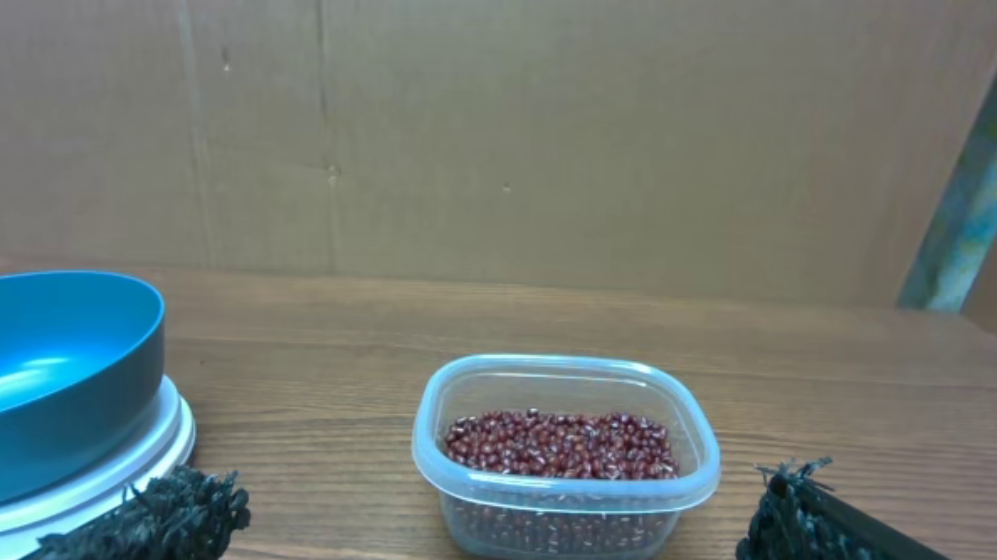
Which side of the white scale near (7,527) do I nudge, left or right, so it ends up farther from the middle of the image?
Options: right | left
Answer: right
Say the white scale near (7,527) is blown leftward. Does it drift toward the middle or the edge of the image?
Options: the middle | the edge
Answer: the edge
